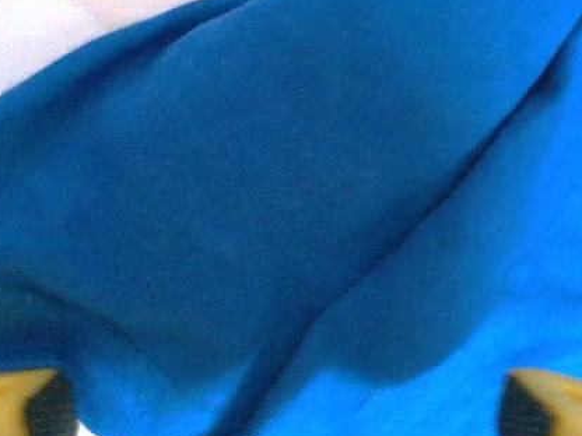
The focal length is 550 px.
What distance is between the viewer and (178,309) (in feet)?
0.308

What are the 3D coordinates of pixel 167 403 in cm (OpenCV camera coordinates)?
(-2.2, 3.2, 9.7)

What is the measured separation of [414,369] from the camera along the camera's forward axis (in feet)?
0.343

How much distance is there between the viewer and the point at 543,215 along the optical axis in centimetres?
10.7

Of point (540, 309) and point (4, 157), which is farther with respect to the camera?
point (540, 309)

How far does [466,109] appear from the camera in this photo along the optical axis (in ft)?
0.318

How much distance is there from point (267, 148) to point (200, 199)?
0.014m

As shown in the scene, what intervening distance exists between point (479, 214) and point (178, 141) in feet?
0.184

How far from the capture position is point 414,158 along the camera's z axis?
98 mm

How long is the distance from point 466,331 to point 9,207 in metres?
0.083

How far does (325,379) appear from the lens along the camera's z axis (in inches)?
3.98

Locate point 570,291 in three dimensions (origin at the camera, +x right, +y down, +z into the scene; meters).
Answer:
(0.057, 0.015, 0.114)

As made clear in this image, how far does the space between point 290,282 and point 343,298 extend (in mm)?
11

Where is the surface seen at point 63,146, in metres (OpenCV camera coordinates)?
(-0.036, -0.011, 0.086)

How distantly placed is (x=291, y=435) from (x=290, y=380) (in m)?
0.011

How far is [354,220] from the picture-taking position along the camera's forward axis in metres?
0.099

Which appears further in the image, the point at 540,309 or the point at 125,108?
the point at 540,309

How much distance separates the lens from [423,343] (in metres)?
0.104

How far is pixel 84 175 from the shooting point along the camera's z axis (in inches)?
3.42

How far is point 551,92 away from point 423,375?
0.059m
